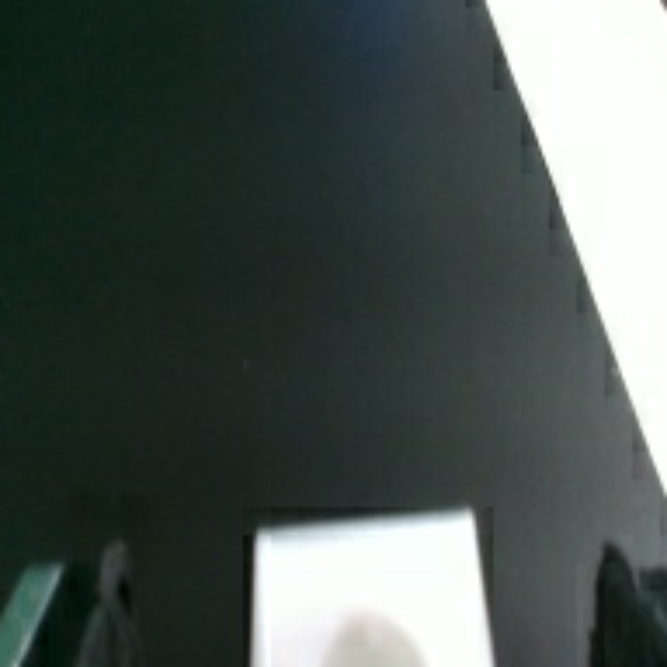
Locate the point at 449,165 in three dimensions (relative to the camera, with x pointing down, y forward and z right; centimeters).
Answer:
(-2.6, 15.0, 3.2)

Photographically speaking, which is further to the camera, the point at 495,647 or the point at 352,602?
the point at 495,647

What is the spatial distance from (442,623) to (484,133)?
0.101m

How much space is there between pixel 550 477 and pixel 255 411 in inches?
2.50

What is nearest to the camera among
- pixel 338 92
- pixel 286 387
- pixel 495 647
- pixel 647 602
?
pixel 647 602

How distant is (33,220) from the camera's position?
15.0 cm

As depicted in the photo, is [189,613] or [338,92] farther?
[338,92]

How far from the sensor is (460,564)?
77mm

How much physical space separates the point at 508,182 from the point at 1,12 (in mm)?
172

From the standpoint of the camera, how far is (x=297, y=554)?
7.9 cm

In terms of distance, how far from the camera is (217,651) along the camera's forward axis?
0.341 ft

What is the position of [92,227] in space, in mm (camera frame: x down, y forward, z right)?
(-16, 147, -65)

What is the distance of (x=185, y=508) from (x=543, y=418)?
0.077 m

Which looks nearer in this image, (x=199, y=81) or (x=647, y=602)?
(x=647, y=602)

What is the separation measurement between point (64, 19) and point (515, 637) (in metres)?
0.176

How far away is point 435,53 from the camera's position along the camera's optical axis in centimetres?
16.9

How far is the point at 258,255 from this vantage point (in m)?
0.141

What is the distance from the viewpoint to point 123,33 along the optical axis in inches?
7.12

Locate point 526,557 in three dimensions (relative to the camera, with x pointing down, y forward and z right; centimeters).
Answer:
(2.5, 10.8, 3.8)

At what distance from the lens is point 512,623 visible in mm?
104

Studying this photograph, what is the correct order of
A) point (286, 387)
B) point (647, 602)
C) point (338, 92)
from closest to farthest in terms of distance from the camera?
point (647, 602)
point (286, 387)
point (338, 92)

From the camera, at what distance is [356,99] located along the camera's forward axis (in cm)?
16.3

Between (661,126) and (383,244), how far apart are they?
8.1 centimetres
